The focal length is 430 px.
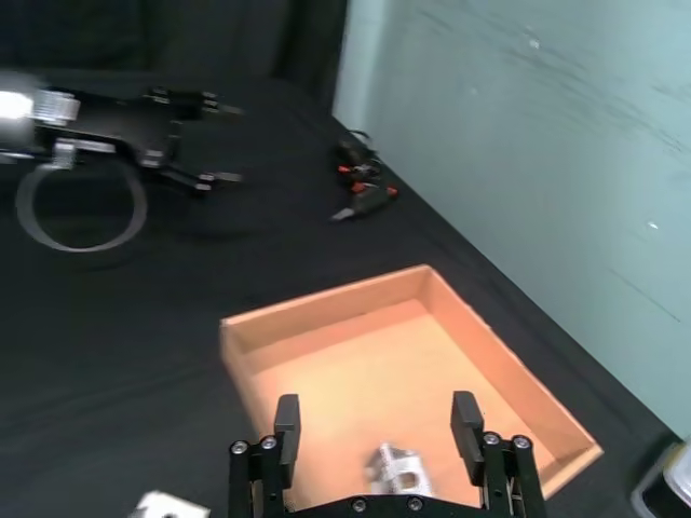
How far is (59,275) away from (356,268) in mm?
268

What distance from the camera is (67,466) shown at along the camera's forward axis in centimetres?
25.0

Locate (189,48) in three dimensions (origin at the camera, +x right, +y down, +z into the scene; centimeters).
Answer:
(-29.0, -39.7, 78.8)

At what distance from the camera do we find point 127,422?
277 millimetres

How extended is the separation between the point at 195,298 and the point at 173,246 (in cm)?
7.1

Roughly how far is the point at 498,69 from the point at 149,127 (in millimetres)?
650

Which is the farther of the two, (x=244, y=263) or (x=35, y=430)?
(x=244, y=263)

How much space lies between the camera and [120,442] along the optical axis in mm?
267

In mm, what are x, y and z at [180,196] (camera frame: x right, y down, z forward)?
(-181, -70, 467)

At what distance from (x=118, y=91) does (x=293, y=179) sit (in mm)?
316

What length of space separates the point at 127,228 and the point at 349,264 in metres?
0.222

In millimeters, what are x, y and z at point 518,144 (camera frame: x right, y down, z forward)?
(309, -206, 752)

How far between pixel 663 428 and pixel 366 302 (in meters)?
0.287

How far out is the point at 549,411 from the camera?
1.076 feet

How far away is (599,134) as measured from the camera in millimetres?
633

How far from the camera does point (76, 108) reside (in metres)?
0.318

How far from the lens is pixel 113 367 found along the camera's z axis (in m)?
0.303

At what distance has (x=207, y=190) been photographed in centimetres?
34.0

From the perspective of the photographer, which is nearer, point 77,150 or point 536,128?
point 77,150

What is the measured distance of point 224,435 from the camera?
0.285 m

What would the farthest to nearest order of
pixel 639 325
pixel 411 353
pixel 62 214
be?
1. pixel 639 325
2. pixel 62 214
3. pixel 411 353

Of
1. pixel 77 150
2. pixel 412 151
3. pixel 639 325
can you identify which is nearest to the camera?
pixel 77 150
